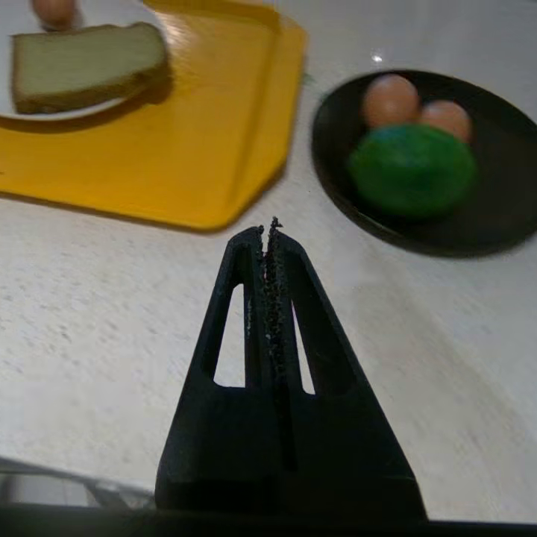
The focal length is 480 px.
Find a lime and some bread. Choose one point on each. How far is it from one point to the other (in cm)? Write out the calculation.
Lime: pixel (412, 169), depth ≈ 31.1 cm
Bread: pixel (86, 65), depth ≈ 39.4 cm
Offset in the image plane ≈ 25.8 cm
Depth offset = 39.4 - 31.1 = 8.3 cm
Straight-line distance = √(offset in the image plane² + depth offset²) = √(25.8² + 8.3²) = 27.1 cm
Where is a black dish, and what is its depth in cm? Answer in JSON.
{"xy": [514, 187], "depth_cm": 37.8}
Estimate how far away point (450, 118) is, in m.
0.357
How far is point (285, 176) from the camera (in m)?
0.385
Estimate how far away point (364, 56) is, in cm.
45.9
